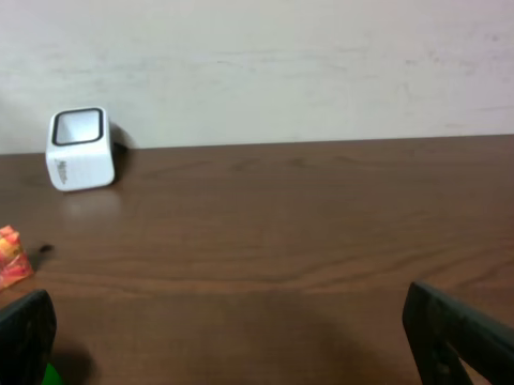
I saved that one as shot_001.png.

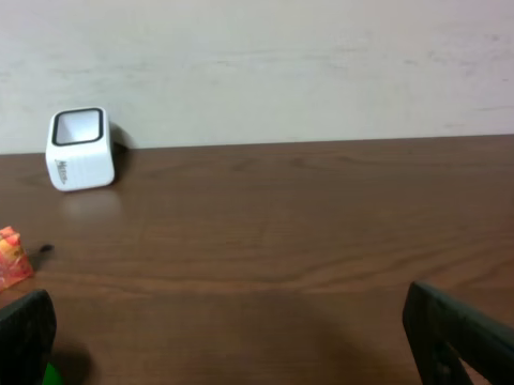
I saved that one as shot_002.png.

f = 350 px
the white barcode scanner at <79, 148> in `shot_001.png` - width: 8.7 cm
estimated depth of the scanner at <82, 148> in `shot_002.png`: 47.3 cm
